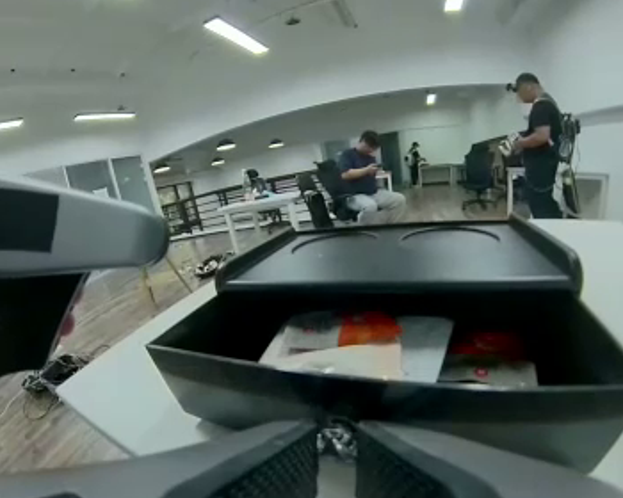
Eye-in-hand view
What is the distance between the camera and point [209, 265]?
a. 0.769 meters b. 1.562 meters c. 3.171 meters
c
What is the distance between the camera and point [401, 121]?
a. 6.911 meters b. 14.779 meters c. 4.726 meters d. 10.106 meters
c
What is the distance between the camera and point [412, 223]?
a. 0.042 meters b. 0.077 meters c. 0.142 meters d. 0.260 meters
d
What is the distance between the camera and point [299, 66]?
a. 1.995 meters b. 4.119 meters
b
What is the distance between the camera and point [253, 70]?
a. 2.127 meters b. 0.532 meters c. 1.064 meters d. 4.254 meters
d
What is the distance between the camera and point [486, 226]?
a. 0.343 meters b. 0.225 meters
b
